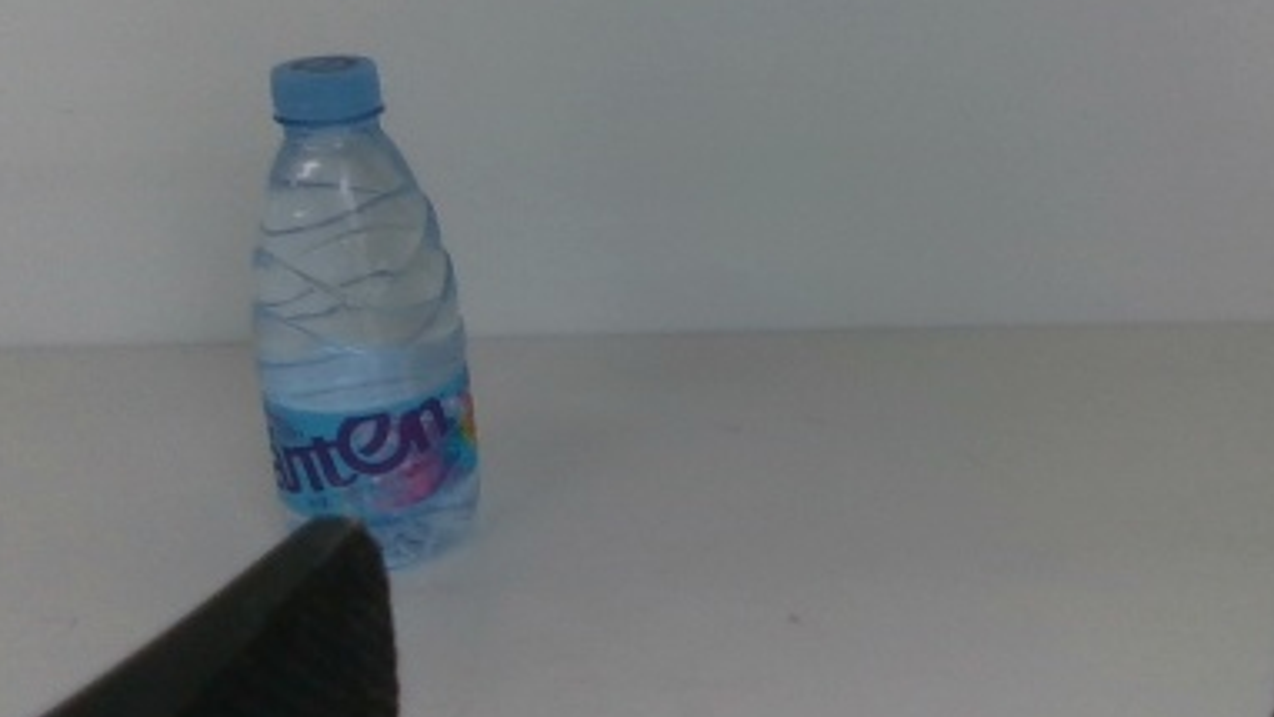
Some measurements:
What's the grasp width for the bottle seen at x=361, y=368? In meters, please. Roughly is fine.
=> 0.06 m
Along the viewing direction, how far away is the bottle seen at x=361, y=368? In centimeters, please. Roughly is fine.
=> 47 cm
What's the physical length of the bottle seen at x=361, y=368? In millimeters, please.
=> 163 mm
